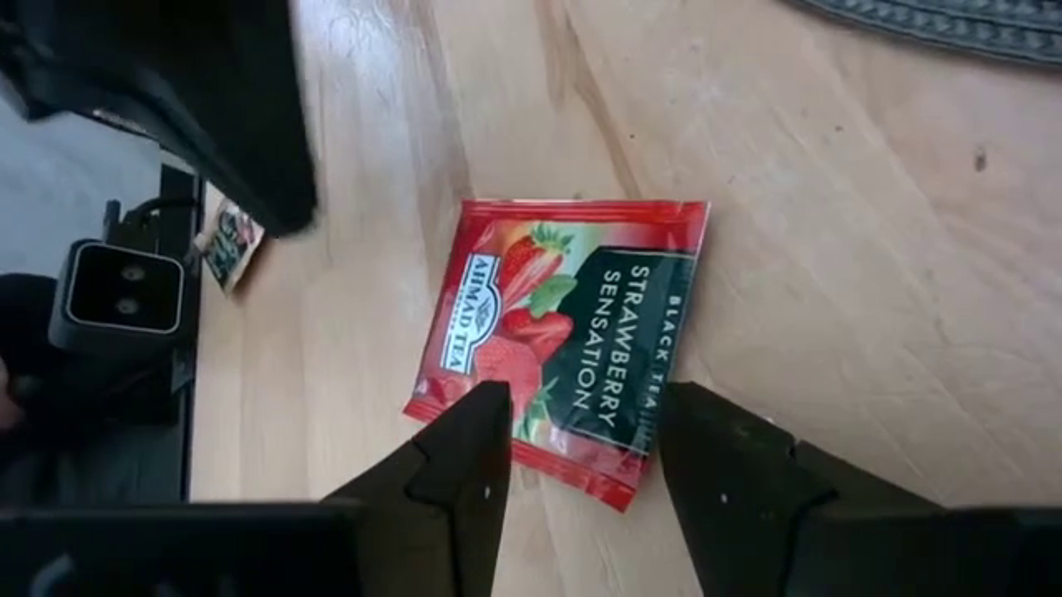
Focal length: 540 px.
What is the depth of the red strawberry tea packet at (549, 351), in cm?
12.2
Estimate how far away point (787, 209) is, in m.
0.099
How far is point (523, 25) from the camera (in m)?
0.148
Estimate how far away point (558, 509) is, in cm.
11.8
